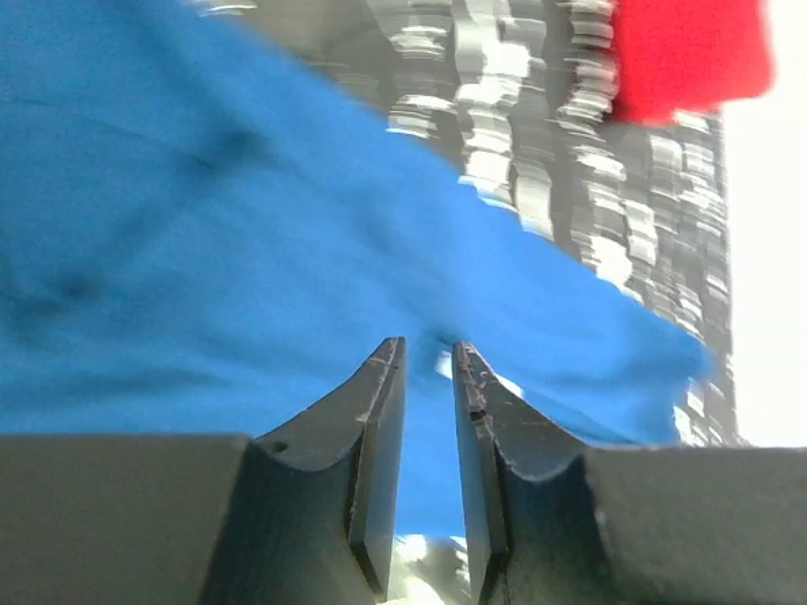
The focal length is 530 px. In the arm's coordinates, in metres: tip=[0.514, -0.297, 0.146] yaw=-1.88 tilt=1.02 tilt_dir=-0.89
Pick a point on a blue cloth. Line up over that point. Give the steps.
Blue cloth: at (221, 232)
Where the gripper would land: (266, 313)
Offset right in the image: about -0.017 m
Offset up in the image: about 0.036 m
Image right, in the arm's axes = (cos(yaw), sin(yaw)) = (cos(-1.88), sin(-1.88)) = (-0.304, -0.953)
Image up, in the arm's axes = (-sin(yaw), cos(yaw)) = (0.953, -0.304)
Move = offset right * image right + offset up * image up = -0.017 * (-0.304, -0.953) + 0.036 * (0.953, -0.304) = (0.039, 0.005) m
Target = tip + move = (0.514, -0.297) + (0.039, 0.005) = (0.553, -0.292) m
Length of the move = sqrt(0.039^2 + 0.005^2) = 0.039 m
Lined up before moving (within 0.02 m)? 0.039 >= 0.02, so no
